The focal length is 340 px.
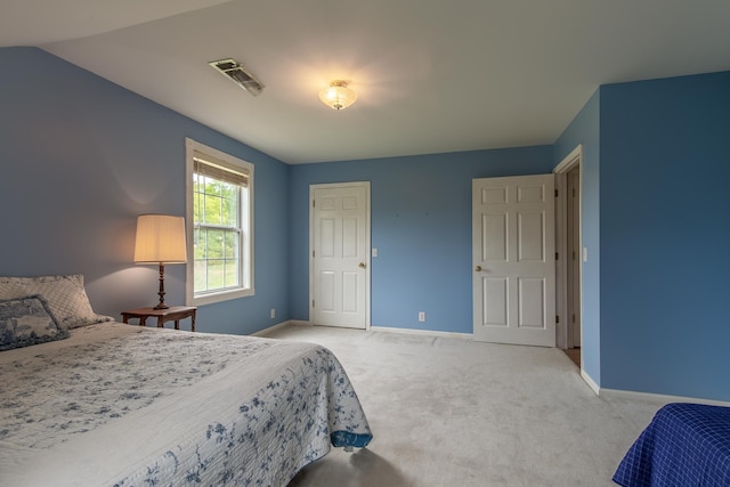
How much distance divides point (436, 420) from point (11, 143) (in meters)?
3.08

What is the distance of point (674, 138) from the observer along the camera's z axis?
245cm

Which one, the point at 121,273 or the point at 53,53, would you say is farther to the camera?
the point at 121,273

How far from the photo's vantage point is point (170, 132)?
3035mm

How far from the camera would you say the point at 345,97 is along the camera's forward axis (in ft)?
8.18

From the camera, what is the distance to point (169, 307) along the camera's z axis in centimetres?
276

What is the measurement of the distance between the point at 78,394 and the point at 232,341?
67cm

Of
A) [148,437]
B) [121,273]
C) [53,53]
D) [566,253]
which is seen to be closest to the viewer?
[148,437]

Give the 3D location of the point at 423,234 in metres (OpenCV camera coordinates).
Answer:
(0.77, -0.12, 4.42)

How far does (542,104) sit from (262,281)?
3.61 meters

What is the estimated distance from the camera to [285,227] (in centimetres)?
493

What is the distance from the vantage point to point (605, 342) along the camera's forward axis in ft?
8.36

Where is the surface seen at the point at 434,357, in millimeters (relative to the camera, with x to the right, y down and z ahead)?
(710, 1174, 3477)

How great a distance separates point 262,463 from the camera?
118 centimetres

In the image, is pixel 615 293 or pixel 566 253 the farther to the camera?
pixel 566 253

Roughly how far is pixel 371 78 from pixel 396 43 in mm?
444

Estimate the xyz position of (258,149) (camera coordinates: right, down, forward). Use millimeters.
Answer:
(-1343, -1177, 4254)

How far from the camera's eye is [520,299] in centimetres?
396

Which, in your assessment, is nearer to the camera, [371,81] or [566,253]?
[371,81]

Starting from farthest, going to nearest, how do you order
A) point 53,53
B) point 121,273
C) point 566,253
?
point 566,253, point 121,273, point 53,53

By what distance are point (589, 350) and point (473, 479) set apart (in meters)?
1.78

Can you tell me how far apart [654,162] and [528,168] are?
1660 millimetres

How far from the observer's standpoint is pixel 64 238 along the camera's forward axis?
2.22 meters
